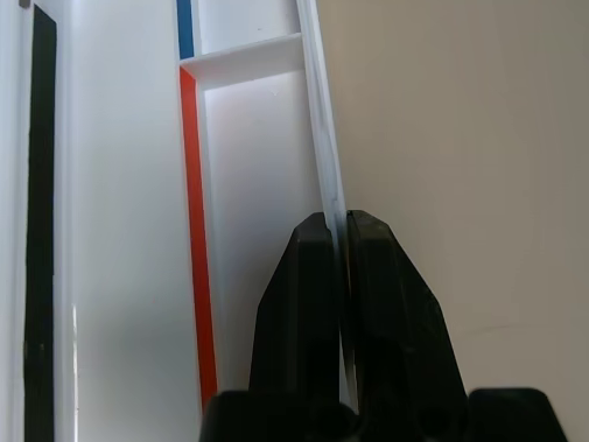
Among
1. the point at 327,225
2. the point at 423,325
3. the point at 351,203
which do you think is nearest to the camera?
the point at 423,325

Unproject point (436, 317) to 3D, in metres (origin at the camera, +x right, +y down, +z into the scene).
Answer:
(0.025, 0.017, 0.081)

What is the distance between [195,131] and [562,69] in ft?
0.359

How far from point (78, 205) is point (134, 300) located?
0.034 metres

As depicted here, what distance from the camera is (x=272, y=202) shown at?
127mm

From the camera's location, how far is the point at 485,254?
125 millimetres

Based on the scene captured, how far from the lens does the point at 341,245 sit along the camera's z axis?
0.108m

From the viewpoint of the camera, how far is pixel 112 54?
149 millimetres

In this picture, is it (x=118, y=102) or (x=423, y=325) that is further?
(x=118, y=102)

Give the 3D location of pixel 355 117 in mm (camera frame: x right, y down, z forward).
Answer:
(18, -31, 137)

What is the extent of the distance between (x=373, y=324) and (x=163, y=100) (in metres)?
0.098

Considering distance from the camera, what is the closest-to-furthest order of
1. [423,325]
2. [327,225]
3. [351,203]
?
[423,325]
[327,225]
[351,203]

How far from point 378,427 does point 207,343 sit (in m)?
0.069

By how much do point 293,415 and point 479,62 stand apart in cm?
11.8

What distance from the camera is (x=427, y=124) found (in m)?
0.134

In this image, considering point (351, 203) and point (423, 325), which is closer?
point (423, 325)

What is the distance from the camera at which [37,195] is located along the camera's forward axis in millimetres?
131

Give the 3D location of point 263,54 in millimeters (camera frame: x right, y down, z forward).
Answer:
(-9, -47, 128)

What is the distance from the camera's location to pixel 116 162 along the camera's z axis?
0.447 ft

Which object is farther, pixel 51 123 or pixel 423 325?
pixel 51 123

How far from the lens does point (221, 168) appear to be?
13.2 cm

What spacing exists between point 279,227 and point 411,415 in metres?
0.070

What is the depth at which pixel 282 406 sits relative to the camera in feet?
0.208
